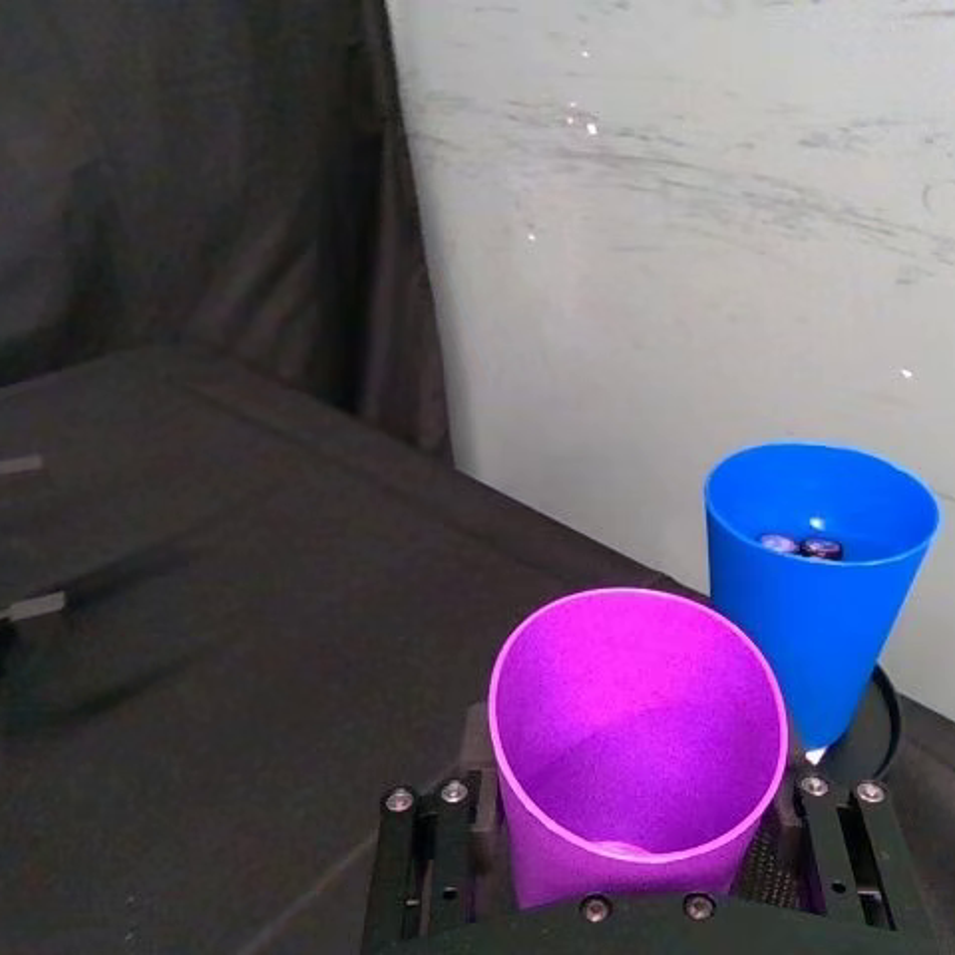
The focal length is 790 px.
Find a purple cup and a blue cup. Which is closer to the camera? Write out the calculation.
Purple cup: pixel (661, 677), depth ≈ 16.6 cm
Blue cup: pixel (820, 617), depth ≈ 20.3 cm
Depths: 16.6 < 20.3
Closer: purple cup
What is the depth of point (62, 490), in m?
0.549
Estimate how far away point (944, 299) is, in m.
0.547
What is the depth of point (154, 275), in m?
0.731
